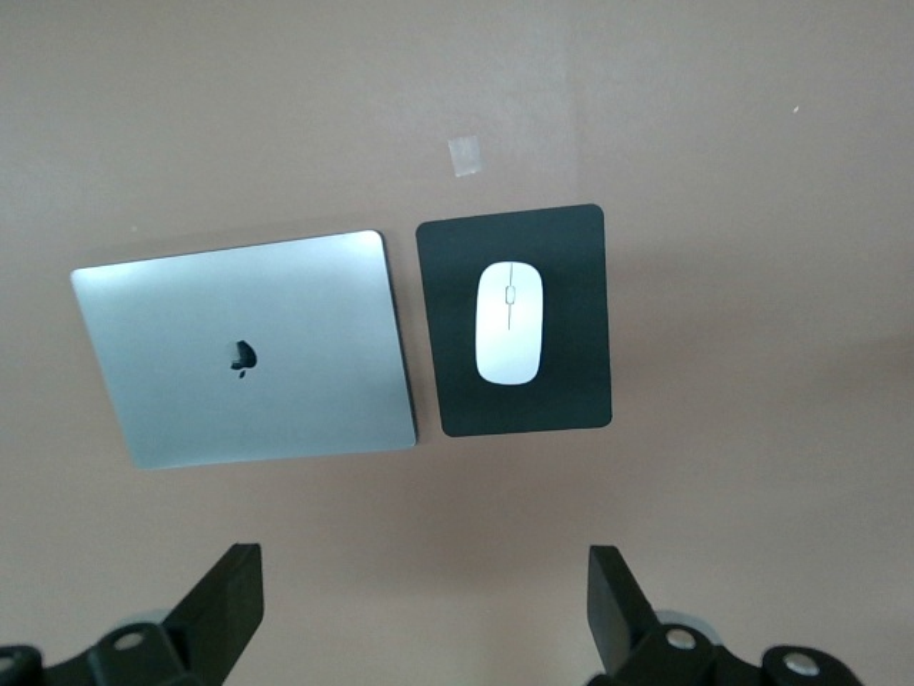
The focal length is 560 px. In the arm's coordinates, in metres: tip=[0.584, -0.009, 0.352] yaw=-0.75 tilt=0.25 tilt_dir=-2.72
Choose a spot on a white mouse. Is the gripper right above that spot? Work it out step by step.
White mouse: at (509, 296)
Spot straight below the gripper: (487, 298)
Error right in the picture ≈ 0.018 m
Error up in the picture ≈ 0.002 m
Picture right, in the arm's axes = (cos(yaw), sin(yaw)) = (cos(-0.75), sin(-0.75)) = (0.732, -0.682)
Picture up, in the arm's axes = (-sin(yaw), cos(yaw)) = (0.682, 0.732)
Move = error right × picture right + error up × picture up = 0.018 × (0.732, -0.682) + 0.002 × (0.682, 0.732) = (0.015, -0.011) m
Goal = tip + move = (0.584, -0.009) + (0.015, -0.011) = (0.599, -0.020) m
Distance to move = √(0.015² + (-0.011)²) = 0.019 m
Lined up (within 0.02 m)? 0.019 < 0.02, so yes
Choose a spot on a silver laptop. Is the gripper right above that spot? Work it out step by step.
Silver laptop: at (259, 350)
Spot straight below the gripper: (487, 298)
Error right in the picture ≈ -0.215 m
Error up in the picture ≈ -0.050 m
Picture right, in the arm's axes = (cos(yaw), sin(yaw)) = (cos(-0.75), sin(-0.75)) = (0.732, -0.682)
Picture up, in the arm's axes = (-sin(yaw), cos(yaw)) = (0.682, 0.732)
Move = error right × picture right + error up × picture up = -0.215 × (0.732, -0.682) + (-0.050) × (0.682, 0.732) = (-0.191, 0.110) m
Goal = tip + move = (0.584, -0.009) + (-0.191, 0.110) = (0.393, 0.101) m
Distance to move = √((-0.191)² + 0.110²) = 0.220 m
Lined up (within 0.02 m)? 0.220 ≥ 0.02, so no
